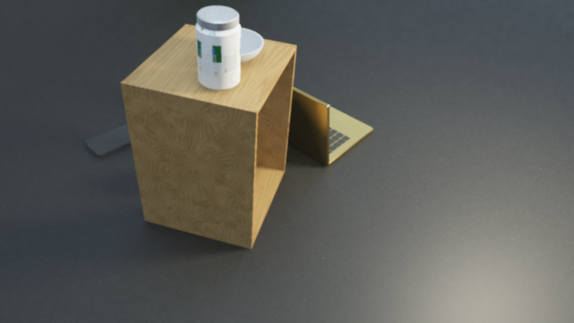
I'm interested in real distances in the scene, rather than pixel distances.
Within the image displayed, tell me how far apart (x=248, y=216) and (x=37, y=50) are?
1002 millimetres

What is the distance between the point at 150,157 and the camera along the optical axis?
2.657ft

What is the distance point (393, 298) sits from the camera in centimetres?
83.0

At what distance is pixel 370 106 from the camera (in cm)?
131.1

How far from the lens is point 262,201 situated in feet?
3.225

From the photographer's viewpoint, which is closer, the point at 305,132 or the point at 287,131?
the point at 287,131

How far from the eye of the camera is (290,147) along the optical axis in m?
1.143

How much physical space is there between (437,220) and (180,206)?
0.532m

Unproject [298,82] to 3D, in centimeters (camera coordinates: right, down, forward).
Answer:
(3.5, -23.6, 138.5)

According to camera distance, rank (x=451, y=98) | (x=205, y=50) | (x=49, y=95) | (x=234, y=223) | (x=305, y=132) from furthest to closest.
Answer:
(x=451, y=98) → (x=49, y=95) → (x=305, y=132) → (x=234, y=223) → (x=205, y=50)

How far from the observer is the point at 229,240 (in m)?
0.893

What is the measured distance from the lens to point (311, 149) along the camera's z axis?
1084 millimetres

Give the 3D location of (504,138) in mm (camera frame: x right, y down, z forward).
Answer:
(581, -62, 1242)

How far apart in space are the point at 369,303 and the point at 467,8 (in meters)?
1.577

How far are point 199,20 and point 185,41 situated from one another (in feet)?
0.633

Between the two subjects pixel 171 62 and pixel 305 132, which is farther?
pixel 305 132

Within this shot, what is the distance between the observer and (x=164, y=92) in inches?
28.05
